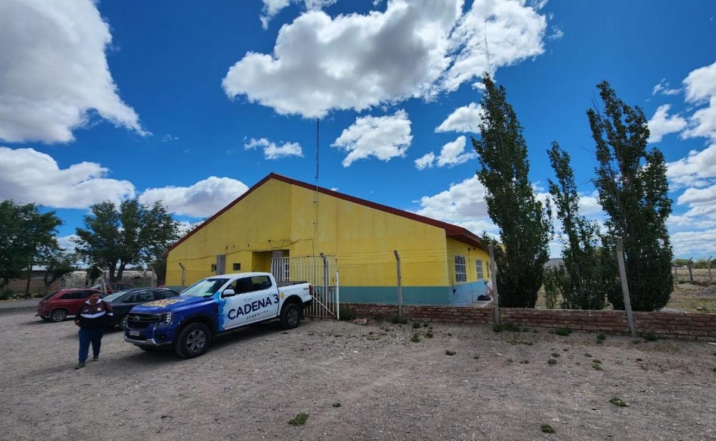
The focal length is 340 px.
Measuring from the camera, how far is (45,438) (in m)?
4.06

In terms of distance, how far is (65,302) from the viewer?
14117 millimetres

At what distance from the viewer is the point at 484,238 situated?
34.5ft

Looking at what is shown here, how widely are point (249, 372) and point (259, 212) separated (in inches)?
435

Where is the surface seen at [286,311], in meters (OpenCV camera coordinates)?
(-2.08, 2.64, 9.81)

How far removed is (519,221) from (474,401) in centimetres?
674

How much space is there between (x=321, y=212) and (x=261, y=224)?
3.57 meters

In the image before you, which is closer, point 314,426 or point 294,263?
point 314,426

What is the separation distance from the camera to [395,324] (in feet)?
32.8

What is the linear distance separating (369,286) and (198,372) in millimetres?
7366

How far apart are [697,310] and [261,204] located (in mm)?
17254

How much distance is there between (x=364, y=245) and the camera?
43.6 ft

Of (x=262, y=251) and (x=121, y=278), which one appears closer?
(x=262, y=251)

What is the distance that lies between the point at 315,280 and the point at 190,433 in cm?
850

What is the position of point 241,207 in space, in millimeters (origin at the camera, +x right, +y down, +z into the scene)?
(-5854, -677, 17141)

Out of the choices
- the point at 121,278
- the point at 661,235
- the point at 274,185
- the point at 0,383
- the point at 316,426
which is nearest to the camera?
the point at 316,426

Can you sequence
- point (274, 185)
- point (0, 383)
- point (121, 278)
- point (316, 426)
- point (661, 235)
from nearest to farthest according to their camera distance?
point (316, 426) → point (0, 383) → point (661, 235) → point (274, 185) → point (121, 278)

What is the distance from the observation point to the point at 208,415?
4434 mm

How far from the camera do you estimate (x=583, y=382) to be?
16.8ft

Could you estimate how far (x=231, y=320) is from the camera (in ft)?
26.8

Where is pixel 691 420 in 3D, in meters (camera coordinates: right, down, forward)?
(3.74, 2.24, 3.81)

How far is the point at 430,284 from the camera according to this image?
1168 centimetres

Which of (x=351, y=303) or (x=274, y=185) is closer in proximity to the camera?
(x=351, y=303)
